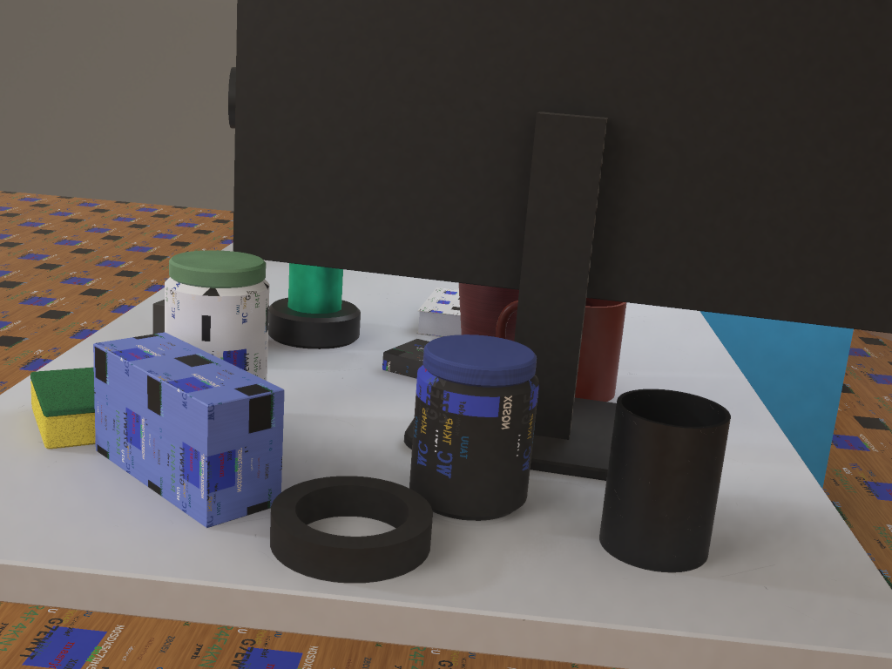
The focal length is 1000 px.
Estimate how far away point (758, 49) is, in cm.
77.4
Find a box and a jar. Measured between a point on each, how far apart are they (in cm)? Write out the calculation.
Box: pixel (189, 426), depth ≈ 67.4 cm
Jar: pixel (474, 426), depth ≈ 69.3 cm
Offset in the image plane ≈ 19.2 cm
Depth offset = 69.3 − 67.4 = 1.9 cm
Straight-line distance = √(offset in the image plane² + depth offset²) = √(19.2² + 1.9²) = 19.3 cm
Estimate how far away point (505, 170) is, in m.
0.835
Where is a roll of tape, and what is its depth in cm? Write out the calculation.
Position in the image: (350, 551)
Opposite edges: (270, 529), (431, 529)
Span in the image = 431 − 270 = 161 px
Actual span ≈ 10.4 cm
Distance from the camera = focal length × actual span ÷ span in the image = 1000 × 10.4 ÷ 161 = 64.6 cm
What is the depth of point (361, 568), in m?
0.622
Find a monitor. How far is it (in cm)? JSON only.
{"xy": [577, 162], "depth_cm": 79.7}
